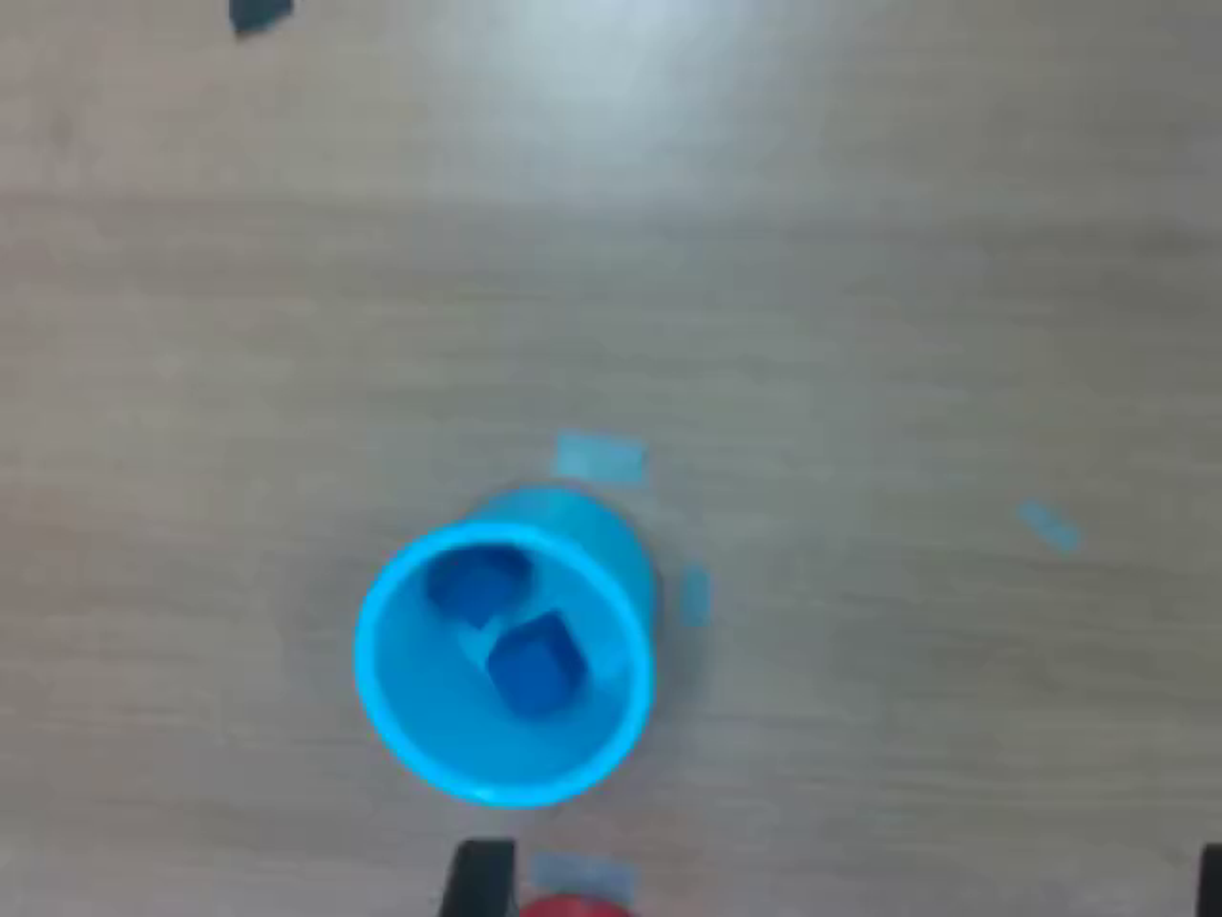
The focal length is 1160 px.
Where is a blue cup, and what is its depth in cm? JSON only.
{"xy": [583, 568], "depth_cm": 36.7}
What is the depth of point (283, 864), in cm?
50.6
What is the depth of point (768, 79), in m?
0.38
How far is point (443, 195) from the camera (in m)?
0.41
